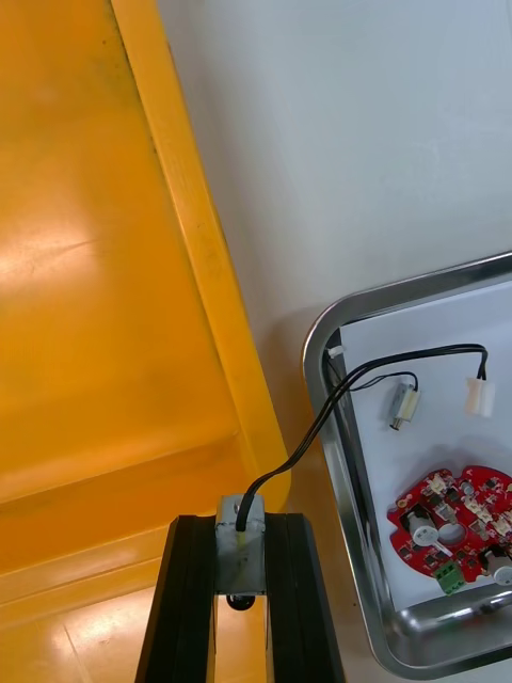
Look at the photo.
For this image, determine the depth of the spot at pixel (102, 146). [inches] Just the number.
8.9
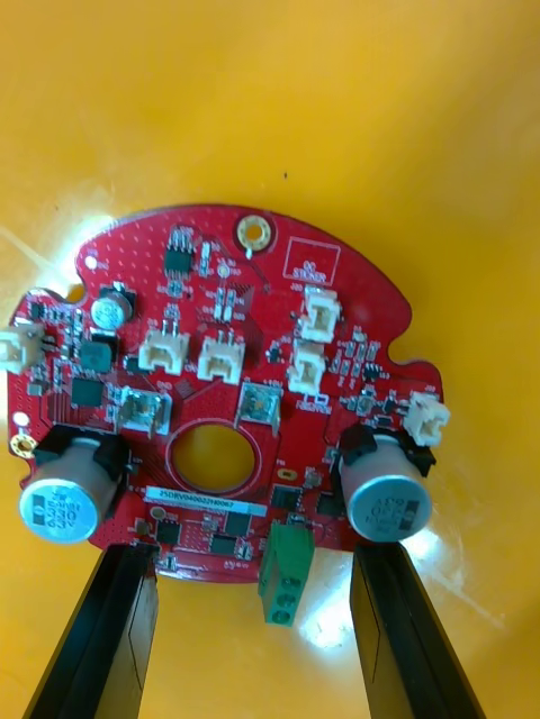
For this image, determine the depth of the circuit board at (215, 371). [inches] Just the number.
3.2
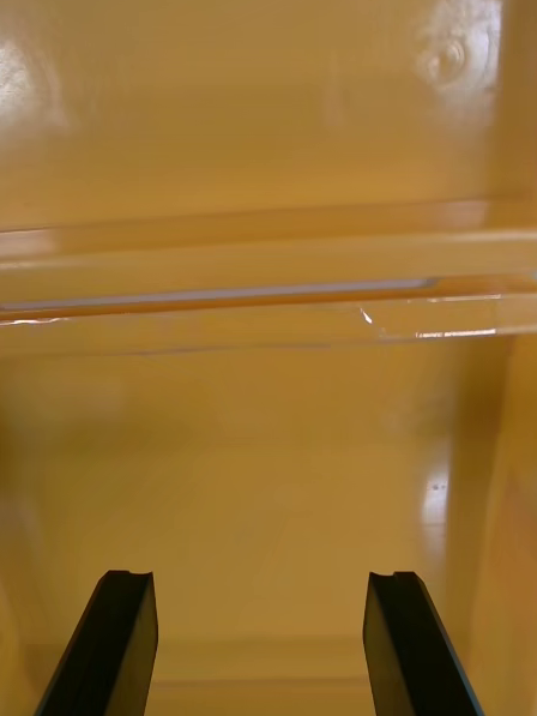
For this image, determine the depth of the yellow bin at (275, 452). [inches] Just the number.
10.2
